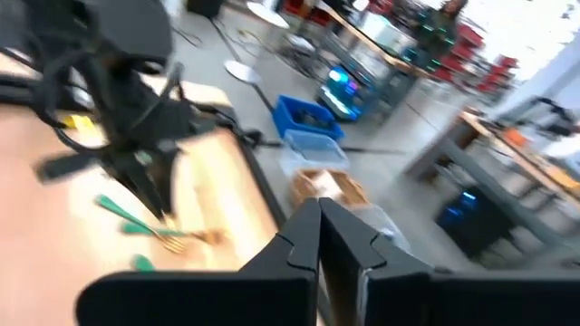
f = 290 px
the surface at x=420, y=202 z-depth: 2.82 metres
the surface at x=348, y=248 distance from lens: 0.07 metres
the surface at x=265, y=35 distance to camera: 4.30 metres
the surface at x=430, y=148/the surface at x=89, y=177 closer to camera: the surface at x=89, y=177
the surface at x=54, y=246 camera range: 0.39 metres
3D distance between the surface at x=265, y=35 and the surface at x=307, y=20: 0.73 metres
